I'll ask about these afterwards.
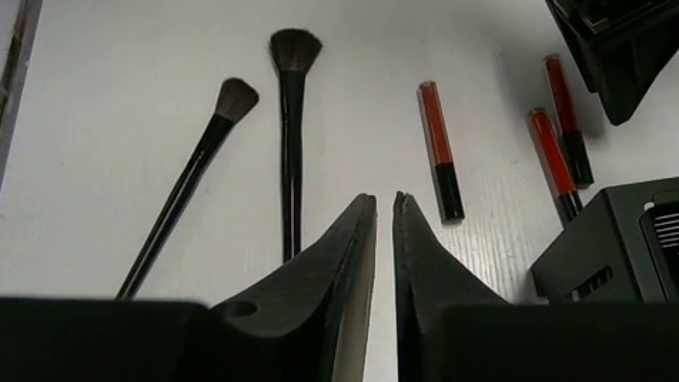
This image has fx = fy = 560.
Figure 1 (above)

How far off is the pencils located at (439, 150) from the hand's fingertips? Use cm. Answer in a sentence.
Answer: The distance from the fingertips to the pencils located at (439, 150) is 23.1 centimetres.
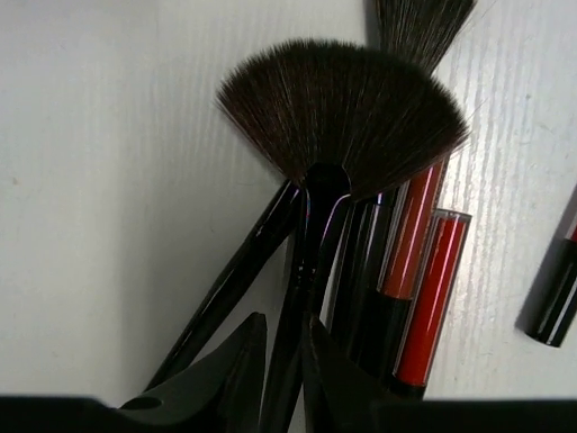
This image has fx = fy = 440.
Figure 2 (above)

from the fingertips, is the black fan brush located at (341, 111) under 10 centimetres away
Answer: Yes
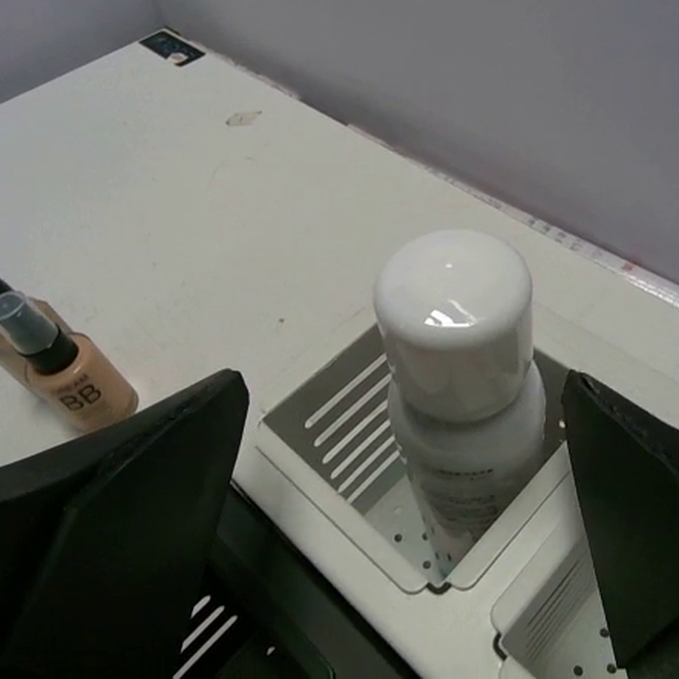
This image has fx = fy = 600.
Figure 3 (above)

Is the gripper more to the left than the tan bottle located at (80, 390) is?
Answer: No
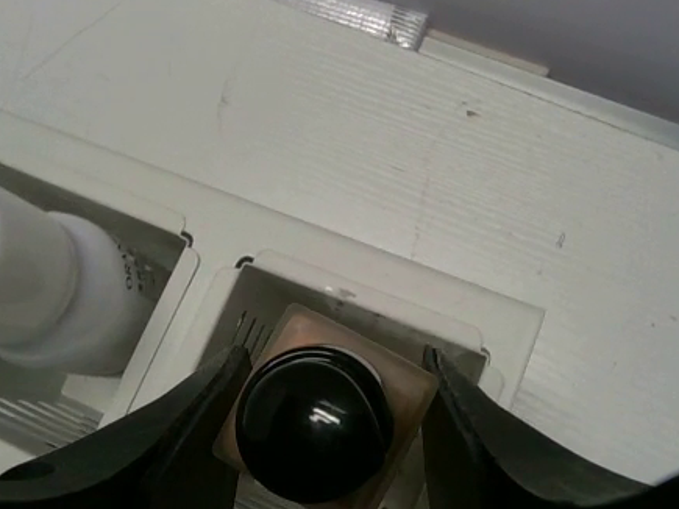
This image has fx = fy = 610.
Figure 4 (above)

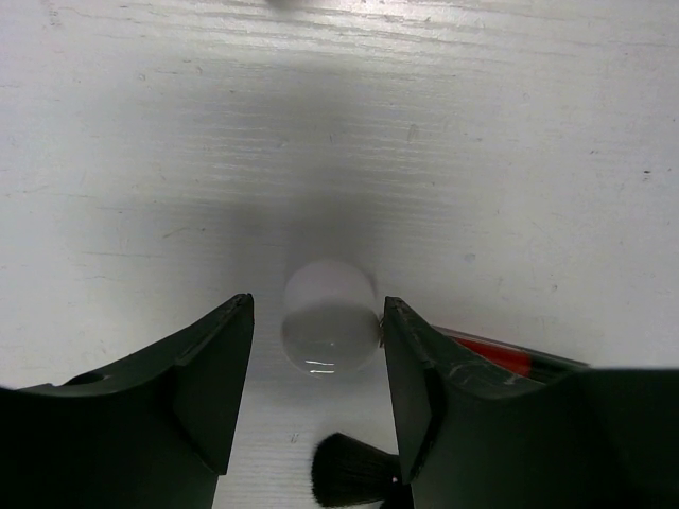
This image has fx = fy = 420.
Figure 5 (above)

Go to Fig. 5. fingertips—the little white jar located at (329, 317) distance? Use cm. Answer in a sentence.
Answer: The distance from the fingertips to the little white jar located at (329, 317) is 0.7 centimetres.
